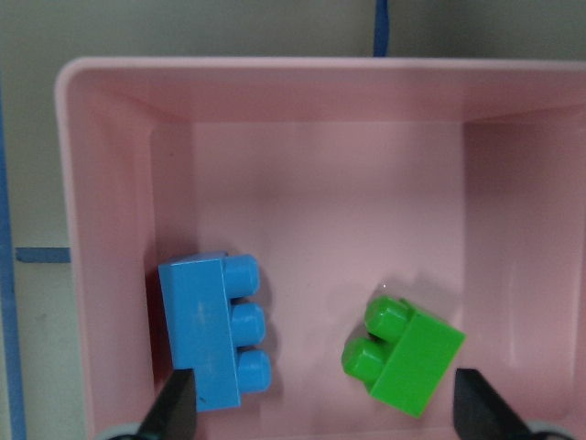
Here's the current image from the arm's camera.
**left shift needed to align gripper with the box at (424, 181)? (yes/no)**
No.

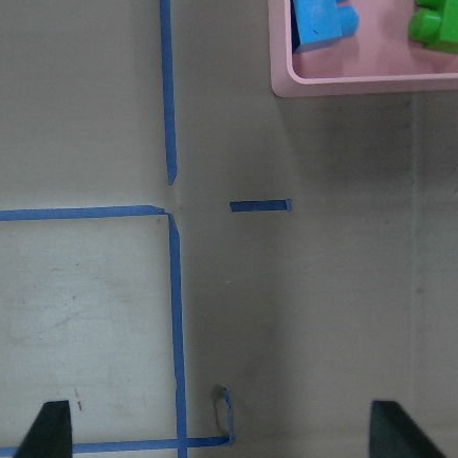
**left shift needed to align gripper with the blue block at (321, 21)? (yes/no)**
No.

